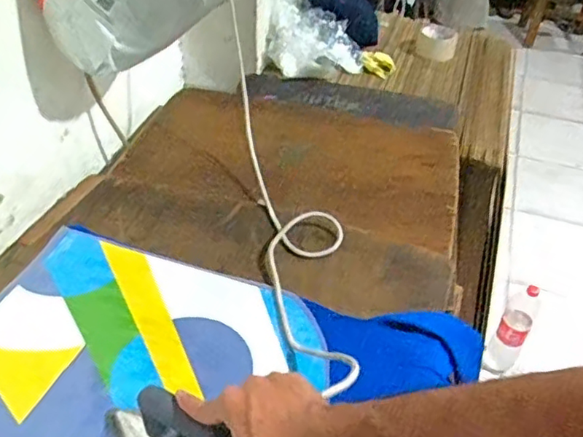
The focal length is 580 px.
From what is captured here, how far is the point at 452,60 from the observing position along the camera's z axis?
1.294m

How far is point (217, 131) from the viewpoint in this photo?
1041mm

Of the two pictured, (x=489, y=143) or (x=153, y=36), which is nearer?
(x=153, y=36)

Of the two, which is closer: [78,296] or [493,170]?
[78,296]

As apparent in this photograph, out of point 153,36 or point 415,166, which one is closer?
point 153,36

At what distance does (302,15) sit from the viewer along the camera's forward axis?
125.0 centimetres

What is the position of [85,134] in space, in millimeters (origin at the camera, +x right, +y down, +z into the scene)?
(-356, -145, 1028)

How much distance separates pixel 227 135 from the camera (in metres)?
1.028

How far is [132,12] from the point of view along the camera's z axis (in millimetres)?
776

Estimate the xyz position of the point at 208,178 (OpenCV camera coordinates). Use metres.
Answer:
(-0.141, -0.067, 1.000)

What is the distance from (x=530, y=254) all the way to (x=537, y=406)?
5.782 ft

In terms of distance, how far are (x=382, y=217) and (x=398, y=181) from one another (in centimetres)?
8.8

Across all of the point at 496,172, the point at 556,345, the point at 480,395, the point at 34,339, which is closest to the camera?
the point at 480,395

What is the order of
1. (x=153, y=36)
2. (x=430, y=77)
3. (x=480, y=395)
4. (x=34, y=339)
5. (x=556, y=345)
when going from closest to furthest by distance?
(x=480, y=395) → (x=34, y=339) → (x=153, y=36) → (x=430, y=77) → (x=556, y=345)

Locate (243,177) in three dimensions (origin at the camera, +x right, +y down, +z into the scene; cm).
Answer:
(-8.0, -6.8, 97.4)

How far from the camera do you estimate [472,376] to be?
2.344 ft

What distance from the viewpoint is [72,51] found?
834mm

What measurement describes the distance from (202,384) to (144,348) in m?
0.094

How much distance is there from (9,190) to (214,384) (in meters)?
0.443

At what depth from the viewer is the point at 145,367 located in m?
0.688

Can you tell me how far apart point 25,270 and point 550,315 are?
160.1cm

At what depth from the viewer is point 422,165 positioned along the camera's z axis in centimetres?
99.1

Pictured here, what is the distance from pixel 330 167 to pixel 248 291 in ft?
0.930
